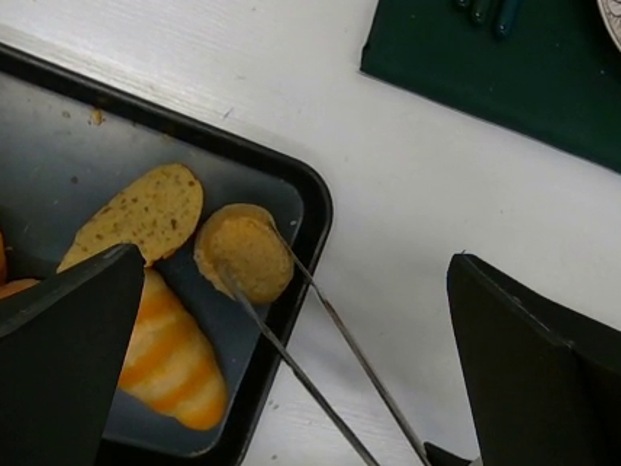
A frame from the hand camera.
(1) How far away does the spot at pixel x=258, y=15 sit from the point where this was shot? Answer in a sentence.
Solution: The spot at pixel x=258, y=15 has a depth from the camera of 38.0 centimetres.
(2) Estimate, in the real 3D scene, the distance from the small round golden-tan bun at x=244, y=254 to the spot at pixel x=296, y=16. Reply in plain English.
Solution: Straight-line distance, the small round golden-tan bun at x=244, y=254 to the spot at pixel x=296, y=16: 16.8 centimetres.
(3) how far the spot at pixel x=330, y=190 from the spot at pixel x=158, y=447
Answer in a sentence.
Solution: The real-world distance between the spot at pixel x=330, y=190 and the spot at pixel x=158, y=447 is approximately 21.5 centimetres.
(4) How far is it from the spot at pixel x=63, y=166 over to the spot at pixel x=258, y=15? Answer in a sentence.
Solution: Going straight from the spot at pixel x=63, y=166 to the spot at pixel x=258, y=15 covers 16.3 centimetres.
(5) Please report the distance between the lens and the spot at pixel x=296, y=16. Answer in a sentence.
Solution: In this image, the depth of the spot at pixel x=296, y=16 is roughly 38.6 centimetres.
